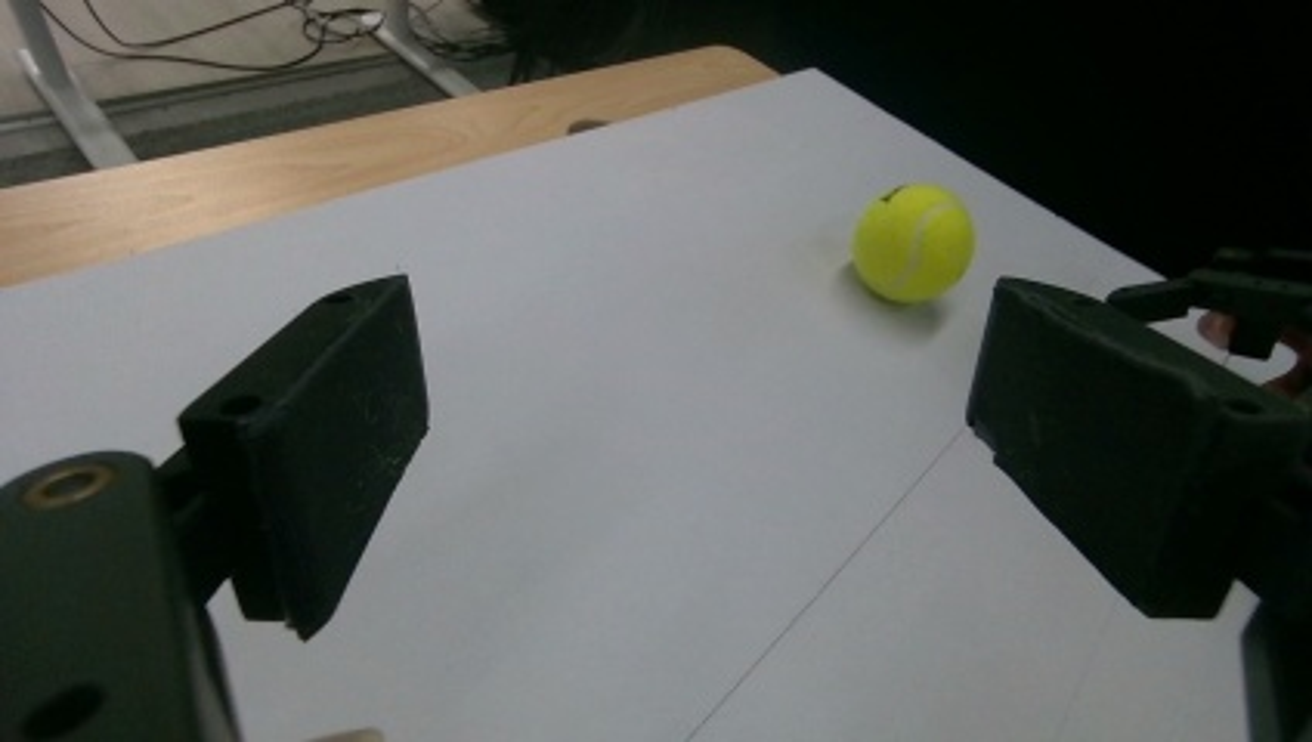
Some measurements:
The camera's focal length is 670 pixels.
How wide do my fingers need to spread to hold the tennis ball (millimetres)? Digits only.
65

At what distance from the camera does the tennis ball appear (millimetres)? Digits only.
356

